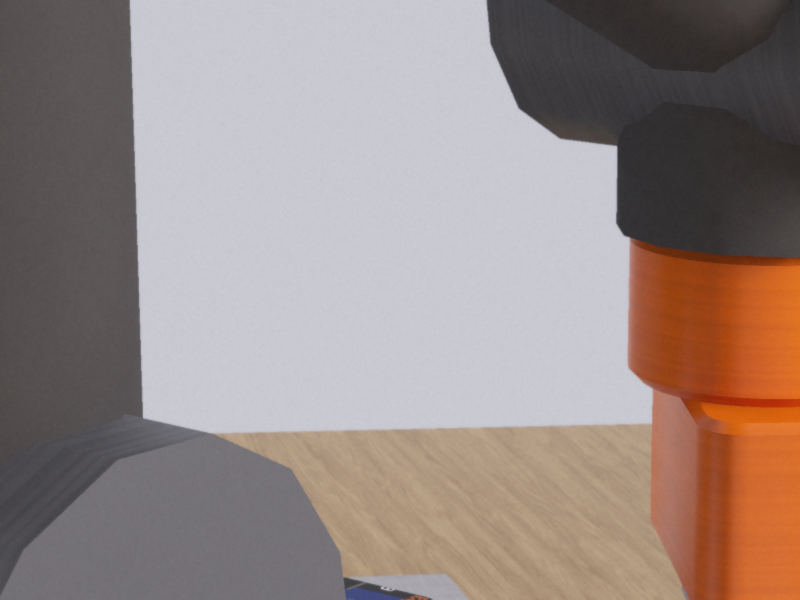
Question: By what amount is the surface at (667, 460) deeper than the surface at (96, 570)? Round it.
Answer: The depth of the surface at (667, 460) exceeds that of the surface at (96, 570) by 12 inches.

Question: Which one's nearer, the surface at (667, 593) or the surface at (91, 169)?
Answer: In the comparison between the surface at (667, 593) and the surface at (91, 169), the closer to the camera is the surface at (91, 169).

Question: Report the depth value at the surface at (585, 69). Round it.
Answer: The distance between the lens and the surface at (585, 69) is 27 inches.

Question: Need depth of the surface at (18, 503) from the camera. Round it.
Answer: In camera coordinates, the surface at (18, 503) has a depth of 16 inches.

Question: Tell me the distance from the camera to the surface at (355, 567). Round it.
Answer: The estimated depth of the surface at (355, 567) from the camera is 177 inches.

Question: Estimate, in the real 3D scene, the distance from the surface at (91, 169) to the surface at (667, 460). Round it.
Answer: The distance of the surface at (91, 169) from the surface at (667, 460) is about 13 inches.

